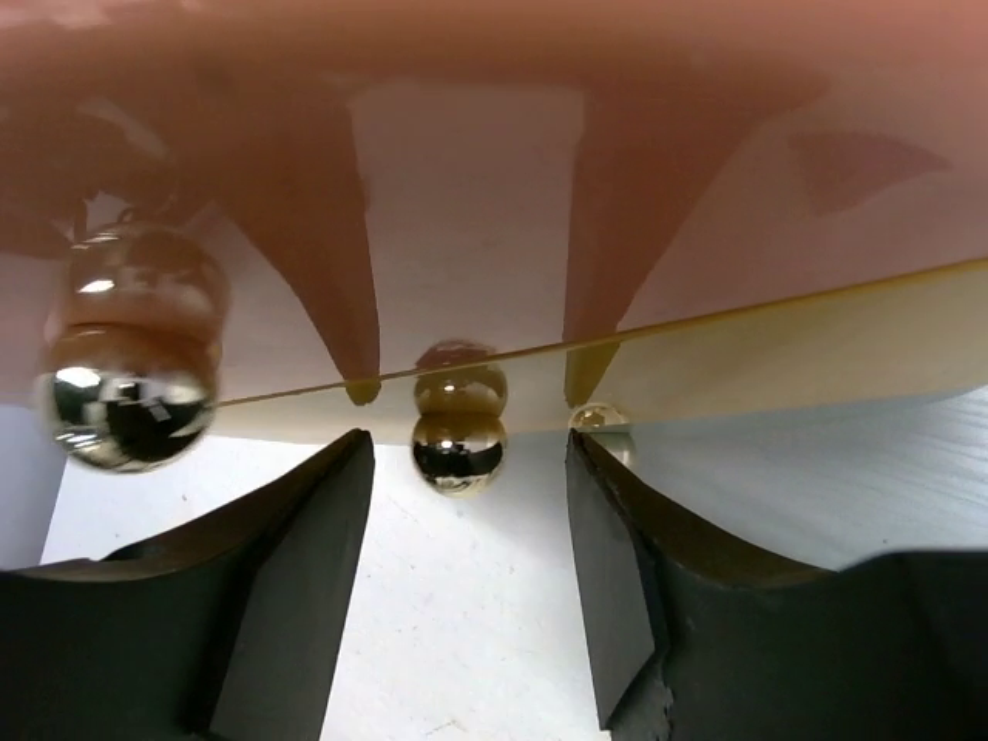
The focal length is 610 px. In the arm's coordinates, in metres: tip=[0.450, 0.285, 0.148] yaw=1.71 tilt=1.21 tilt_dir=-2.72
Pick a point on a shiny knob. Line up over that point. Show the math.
Shiny knob: at (459, 443)
Going straight down, the gripper lands at: (468, 446)
Gap right in the image ≈ 0.013 m
Gap up in the image ≈ -0.002 m
Image right, in the arm's axes = (cos(yaw), sin(yaw)) = (cos(1.71), sin(1.71)) = (-0.139, 0.990)
Image up, in the arm's axes = (-sin(yaw), cos(yaw)) = (-0.990, -0.139)
Move = gap right × image right + gap up × image up = 0.013 × (-0.139, 0.990) + (-0.002) × (-0.990, -0.139) = (0.000, 0.013) m
Target = tip + move = (0.450, 0.285) + (0.000, 0.013) = (0.450, 0.298) m
Distance to move = √(0.000² + 0.013²) = 0.013 m
Already lined up (within 0.02 m)? 0.013 < 0.02, so yes
